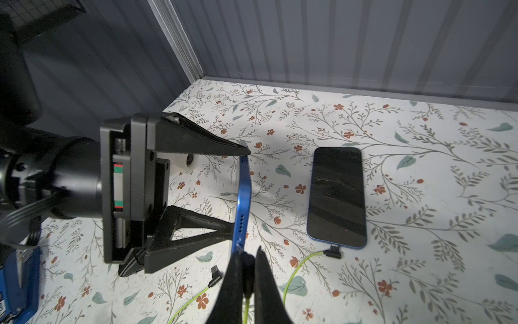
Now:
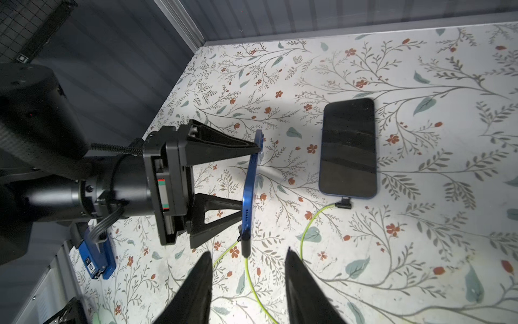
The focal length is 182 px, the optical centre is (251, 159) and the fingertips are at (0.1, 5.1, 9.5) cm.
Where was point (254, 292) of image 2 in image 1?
out of view
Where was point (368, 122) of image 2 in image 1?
[356, 170]
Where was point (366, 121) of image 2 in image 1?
[354, 169]
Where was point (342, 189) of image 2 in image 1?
[331, 235]
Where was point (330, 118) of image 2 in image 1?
[320, 161]
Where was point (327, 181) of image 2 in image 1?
[315, 224]
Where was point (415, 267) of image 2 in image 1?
out of view
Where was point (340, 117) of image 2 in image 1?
[329, 162]
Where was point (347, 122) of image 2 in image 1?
[336, 167]
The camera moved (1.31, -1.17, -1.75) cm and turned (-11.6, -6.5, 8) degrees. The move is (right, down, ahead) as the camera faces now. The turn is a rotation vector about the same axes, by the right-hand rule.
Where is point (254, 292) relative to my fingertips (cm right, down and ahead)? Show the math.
In image 1: out of view, so can't triangulate
Estimated depth ≈ 25.4 cm
Right of the camera ≈ 0.5 cm
Down from the camera ≈ 17.5 cm
Offset = (right, down, depth) - fingertips = (0.5, 17.5, 25.4) - (0.1, 5.1, 9.5) = (0.4, 12.4, 15.9) cm
Is that point where the fingertips would close? no
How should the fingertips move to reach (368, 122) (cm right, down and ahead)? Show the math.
In image 1: (356, 170)
Lens distortion: small
Corrected for the turn = (356, 170) rotated by (11.6, 6.5, -8) degrees = (386, 115)
Shift in x = 386 - 368 = 18 px
Pixels from centre = 386 - 251 = 135 px
Depth = (focal length × move right - pixels from centre × move ahead) / shift = (182 × 1.31 - 135 × (-1.75)) / 18 = (238.42 - (-236.25)) / 18 = 474.67 / 18 = 26.4 cm
Right of the camera ≈ 17.2 cm
Down from the camera ≈ -4.9 cm
Offset = (right, down, depth) - fingertips = (17.2, -4.9, 26.4) - (0.1, 5.1, 9.5) = (17.1, -10.0, 16.9) cm
Is that point where the fingertips would close? no
